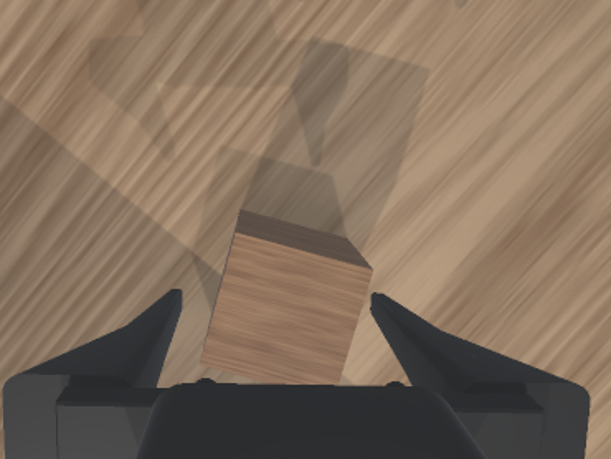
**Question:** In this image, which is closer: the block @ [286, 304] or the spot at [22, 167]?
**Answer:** block @ [286, 304]

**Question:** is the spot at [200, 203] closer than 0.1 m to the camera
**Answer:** No.

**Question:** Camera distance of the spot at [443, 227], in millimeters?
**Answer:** 249

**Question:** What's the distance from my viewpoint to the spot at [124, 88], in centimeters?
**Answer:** 22.0

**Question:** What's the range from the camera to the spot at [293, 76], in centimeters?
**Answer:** 22.7

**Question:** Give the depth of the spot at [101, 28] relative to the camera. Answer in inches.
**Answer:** 8.4

